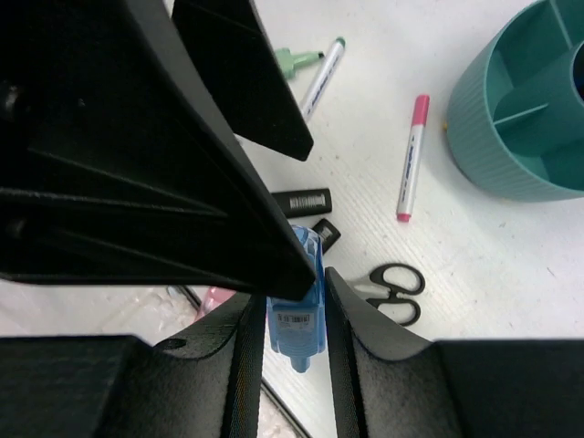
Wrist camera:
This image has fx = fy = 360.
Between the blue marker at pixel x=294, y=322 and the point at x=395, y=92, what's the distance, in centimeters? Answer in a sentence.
The blue marker at pixel x=294, y=322 and the point at x=395, y=92 sit about 28.6 cm from each other.
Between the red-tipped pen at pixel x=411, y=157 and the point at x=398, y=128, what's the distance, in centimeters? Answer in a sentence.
The red-tipped pen at pixel x=411, y=157 and the point at x=398, y=128 sit about 3.2 cm from each other.
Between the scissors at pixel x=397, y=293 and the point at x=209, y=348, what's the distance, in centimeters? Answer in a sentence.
The scissors at pixel x=397, y=293 and the point at x=209, y=348 sit about 28.6 cm from each other.
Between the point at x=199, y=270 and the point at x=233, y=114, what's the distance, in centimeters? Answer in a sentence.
The point at x=199, y=270 and the point at x=233, y=114 sit about 10.0 cm from each other.
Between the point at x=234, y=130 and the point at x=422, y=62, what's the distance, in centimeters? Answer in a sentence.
The point at x=234, y=130 and the point at x=422, y=62 sit about 25.8 cm from each other.
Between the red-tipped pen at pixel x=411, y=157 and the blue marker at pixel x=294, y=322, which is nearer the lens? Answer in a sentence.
The nearer to the camera, of the blue marker at pixel x=294, y=322 and the red-tipped pen at pixel x=411, y=157, is the blue marker.
